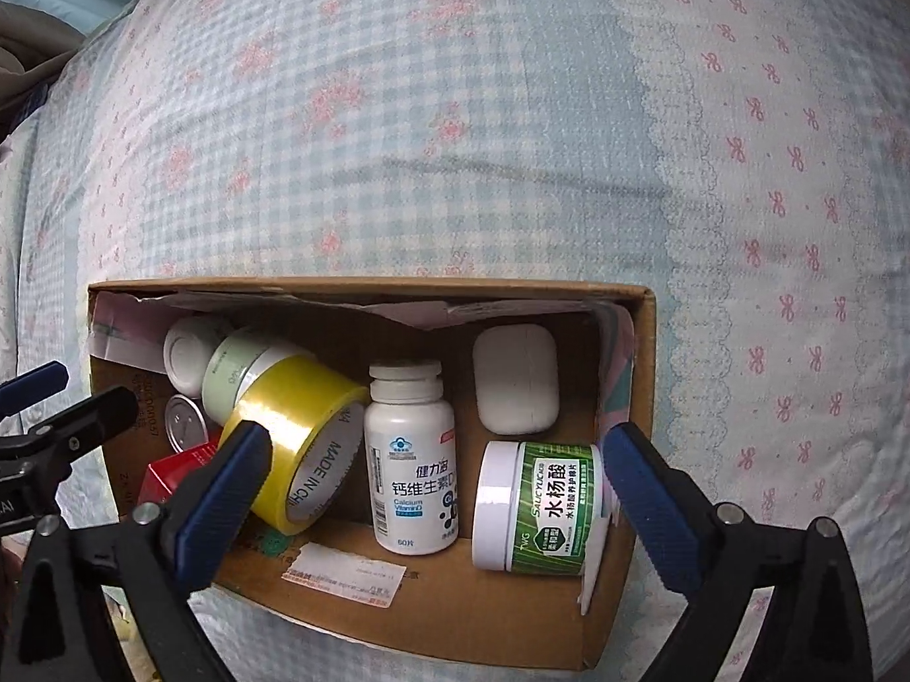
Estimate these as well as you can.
in this photo, which way does the cardboard box @ (457,612) have to slide to end up at the yellow tape roll: right or left?
A: left
B: right

A

Is the white pill bottle broader than 0.06 m?
A: Yes
B: No

B

Assuming the white pill bottle stays put, should the cardboard box @ (457,612) be carried down or up in the picture to reach it?
A: up
B: down

A

The cardboard box @ (457,612) is the goal: which vertical direction on screen gets the yellow tape roll there?
A: up
B: down

B

